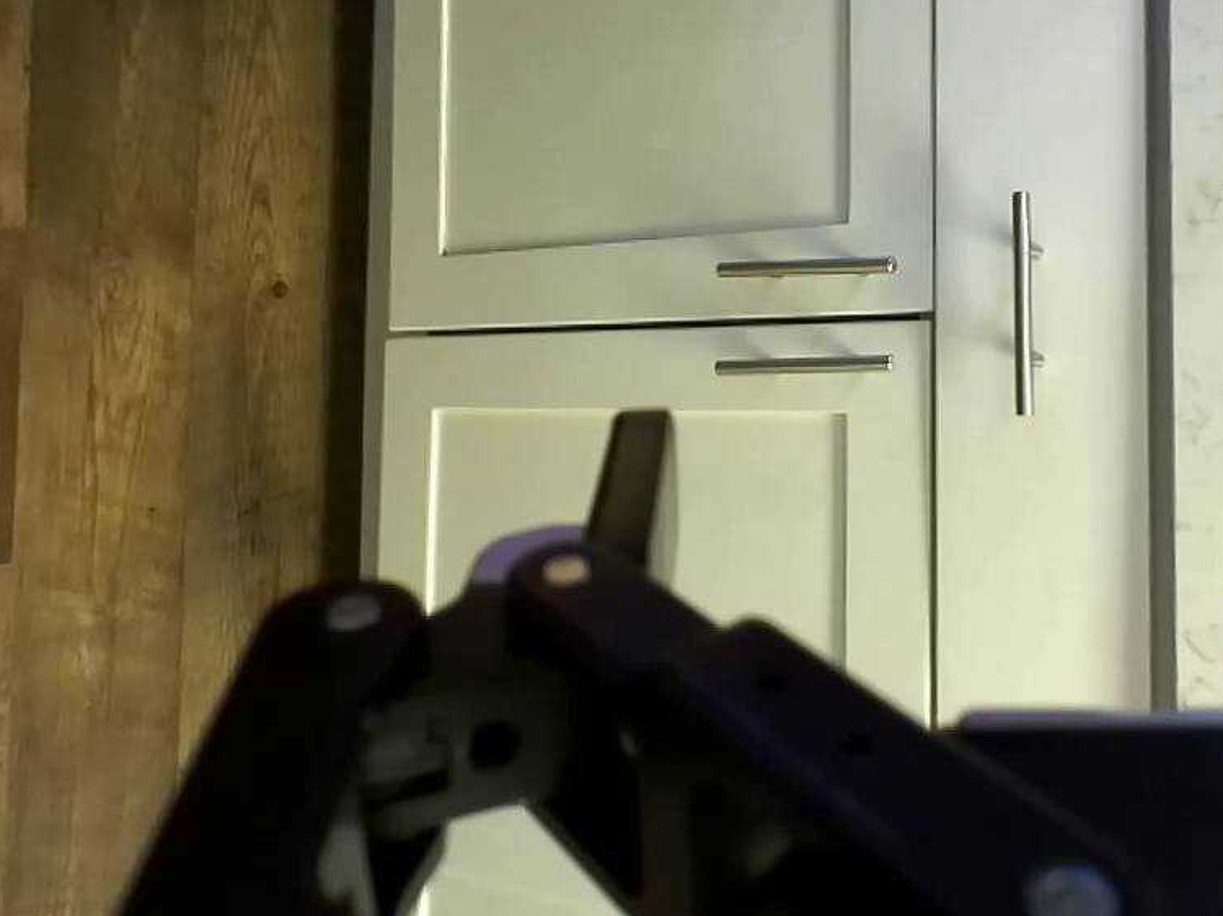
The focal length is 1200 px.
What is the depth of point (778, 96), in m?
0.971
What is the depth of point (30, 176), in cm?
101.2
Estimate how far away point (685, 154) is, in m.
1.018
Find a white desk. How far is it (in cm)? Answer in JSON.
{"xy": [1199, 333], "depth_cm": 77.5}
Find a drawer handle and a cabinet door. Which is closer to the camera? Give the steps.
Drawer handle: at (1024, 307), depth ≈ 81.8 cm
Cabinet door: at (653, 70), depth ≈ 104.2 cm
Compare the depths: 81.8 < 104.2
Closer: drawer handle
